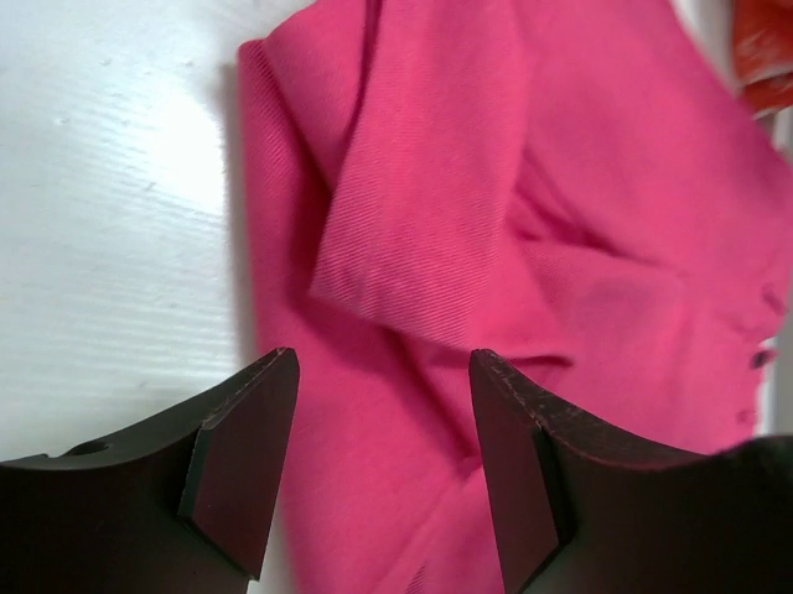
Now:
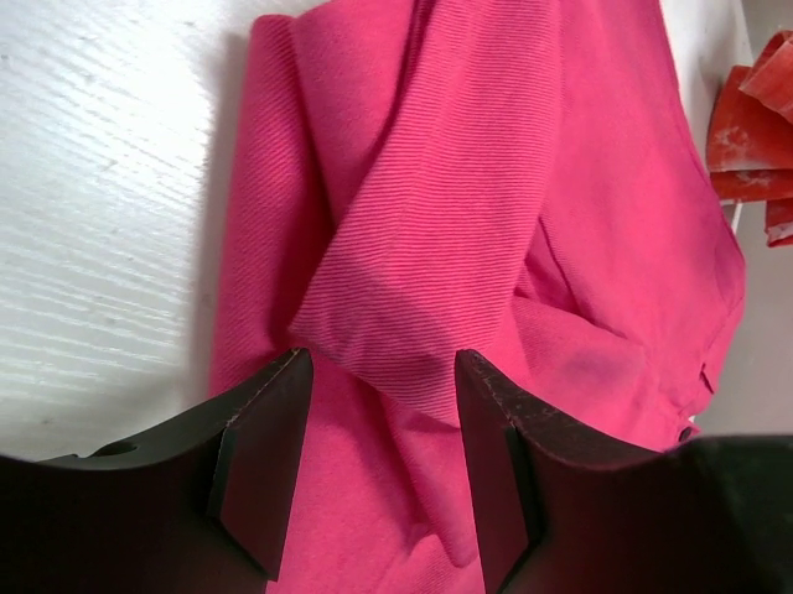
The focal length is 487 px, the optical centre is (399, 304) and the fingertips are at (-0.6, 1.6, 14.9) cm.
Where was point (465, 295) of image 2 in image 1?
[456, 237]
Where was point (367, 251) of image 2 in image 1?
[360, 212]
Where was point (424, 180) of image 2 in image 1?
[399, 147]
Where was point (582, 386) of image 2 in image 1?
[616, 317]
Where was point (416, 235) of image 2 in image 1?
[402, 194]
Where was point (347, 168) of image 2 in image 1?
[330, 149]
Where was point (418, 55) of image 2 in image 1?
[374, 44]
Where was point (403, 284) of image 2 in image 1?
[398, 234]
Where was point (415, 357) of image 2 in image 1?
[421, 294]
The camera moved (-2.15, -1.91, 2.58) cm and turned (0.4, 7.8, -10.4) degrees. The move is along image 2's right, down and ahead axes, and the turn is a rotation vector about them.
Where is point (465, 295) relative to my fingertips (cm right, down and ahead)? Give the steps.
Same point in image 1: (456, 237)
Lens distortion: small
With the camera's turn undone = (456, 237) rotated by (-0.4, -7.8, 10.4) degrees = (401, 246)
Disparity in x = 401 - 465 = -64 px
Pixels from centre = 401 - 399 = 2 px
Depth = (focal length * move right - pixels from centre * move ahead) / disparity = (487 * (-2.15) - 2 * 2.58) / (-64) = (-1047.05 - 5.16) / (-64) = -1052.21 / (-64) = 16.4 cm
Right of the camera = (x - centre x) * depth / focal length = (465 - 399) * 16.4 / 487 = 2.2 cm
Down from the camera = (y - centre y) * depth / focal length = (295 - 304) * 16.4 / 487 = -0.3 cm
From the fingertips = (right, down, depth) - fingertips = (2.2, -0.3, 16.4) - (-0.6, 1.6, 14.9) = (2.8, -1.9, 1.5) cm
Between the fingers? no
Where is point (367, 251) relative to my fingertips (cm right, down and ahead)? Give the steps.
Same point in image 1: (360, 212)
Lens distortion: small
With the camera's turn undone = (360, 212) rotated by (-0.4, -7.8, 10.4) degrees = (310, 202)
Disparity in x = 310 - 367 = -57 px
Pixels from centre = 310 - 399 = -89 px
Depth = (focal length * move right - pixels from centre * move ahead) / disparity = (487 * (-2.15) - (-89) * 2.58) / (-57) = (-1047.05 - (-229.62)) / (-57) = -817.43 / (-57) = 14.3 cm
Right of the camera = (x - centre x) * depth / focal length = (367 - 399) * 14.3 / 487 = -0.9 cm
Down from the camera = (y - centre y) * depth / focal length = (251 - 304) * 14.3 / 487 = -1.6 cm
From the fingertips = (right, down, depth) - fingertips = (-0.9, -1.6, 14.3) - (-0.6, 1.6, 14.9) = (-0.3, -3.2, -0.6) cm
Between the fingers? no
